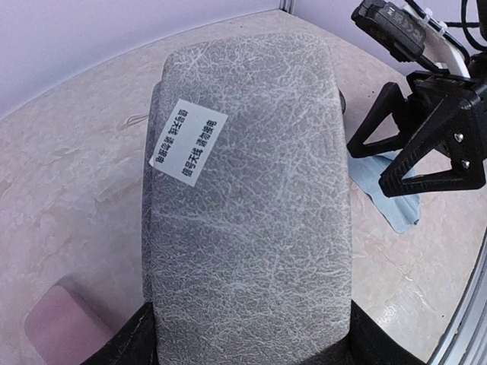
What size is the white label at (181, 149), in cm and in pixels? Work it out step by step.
Actual size: about 2.6 cm
Edges: (169, 176), (203, 107)
Size in the image = sqrt((203 - 169)^2 + (176 - 107)^2) = 77 px
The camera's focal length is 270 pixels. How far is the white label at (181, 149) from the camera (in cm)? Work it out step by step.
Distance from the camera = focal length * actual size / size in the image = 270 * 2.6 / 77 = 9.1 cm
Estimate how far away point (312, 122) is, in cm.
8.1
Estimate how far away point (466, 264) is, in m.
0.259
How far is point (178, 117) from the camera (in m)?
0.089
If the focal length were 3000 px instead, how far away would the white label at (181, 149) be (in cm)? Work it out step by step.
Distance from the camera = focal length * actual size / size in the image = 3000 * 2.6 / 77 = 101.3 cm
